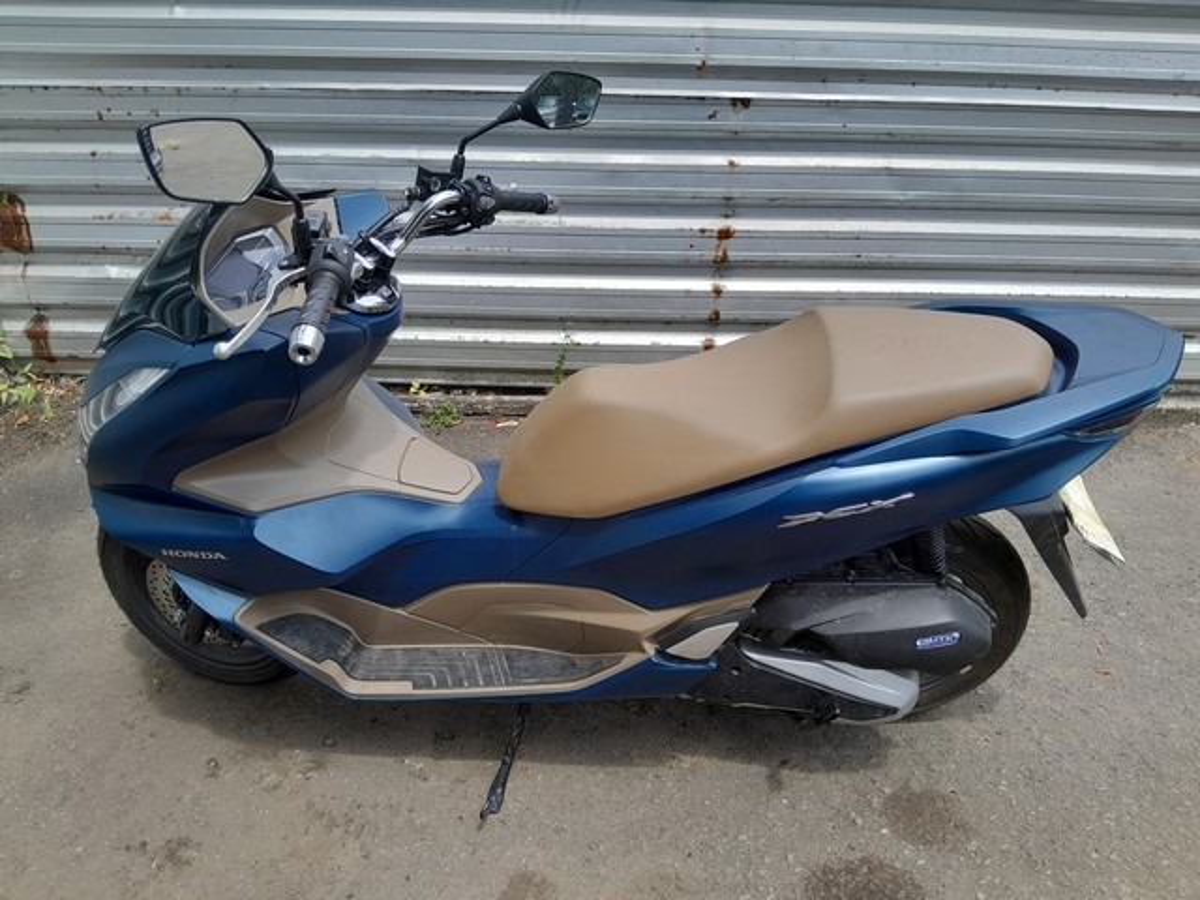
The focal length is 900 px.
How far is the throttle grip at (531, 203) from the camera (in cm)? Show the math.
Edge pixels: (496, 200), (559, 205)
Actual span ≈ 10.7 cm
Apparent span = √((559 − 496)² + (205 − 200)²) = 63 px
Depth = focal length × actual span / apparent span = 900 × 10.7 / 63 = 152.9 cm
